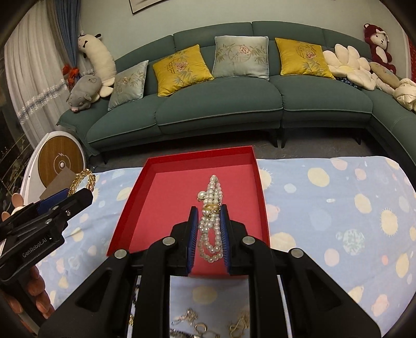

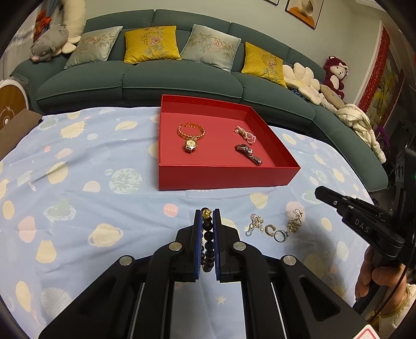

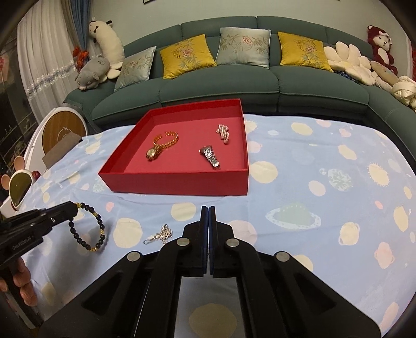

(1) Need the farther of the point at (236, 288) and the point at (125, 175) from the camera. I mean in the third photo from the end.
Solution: Seen from the camera, of the point at (236, 288) and the point at (125, 175) the further one is the point at (125, 175).
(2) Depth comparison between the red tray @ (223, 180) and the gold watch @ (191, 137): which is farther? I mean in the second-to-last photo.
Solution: Looking at the red tray @ (223, 180) and the gold watch @ (191, 137), the one further back is the gold watch.
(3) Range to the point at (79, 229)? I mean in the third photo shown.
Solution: From where the picture was taken, the point at (79, 229) is about 20.1 centimetres away.
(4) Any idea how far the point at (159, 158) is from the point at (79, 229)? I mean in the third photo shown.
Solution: The straight-line distance between the point at (159, 158) and the point at (79, 229) is 21.5 centimetres.
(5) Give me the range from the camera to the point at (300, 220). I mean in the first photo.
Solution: Looking through the camera, the point at (300, 220) is about 22.2 centimetres away.
